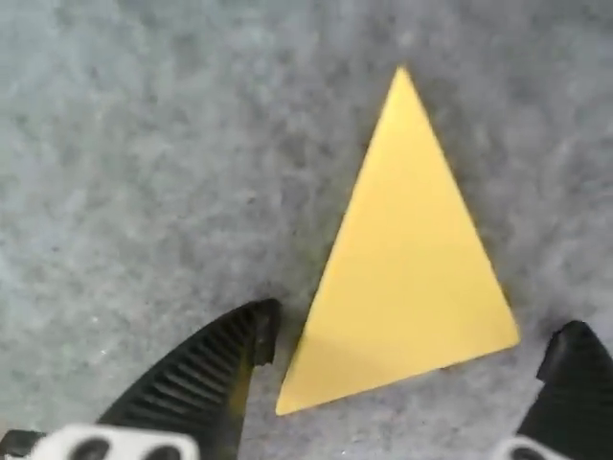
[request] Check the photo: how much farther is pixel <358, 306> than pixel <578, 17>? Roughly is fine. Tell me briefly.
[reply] by 24mm
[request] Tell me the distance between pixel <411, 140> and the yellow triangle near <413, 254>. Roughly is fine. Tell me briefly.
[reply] Close to 30mm.
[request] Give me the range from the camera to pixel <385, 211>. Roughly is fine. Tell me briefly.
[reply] Looks like 111mm.
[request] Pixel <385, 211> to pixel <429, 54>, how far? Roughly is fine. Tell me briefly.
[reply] It's about 38mm.
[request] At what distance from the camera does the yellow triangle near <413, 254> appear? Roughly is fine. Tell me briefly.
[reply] That's 114mm.
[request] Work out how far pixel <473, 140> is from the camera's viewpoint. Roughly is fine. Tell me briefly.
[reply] Estimated at 107mm.
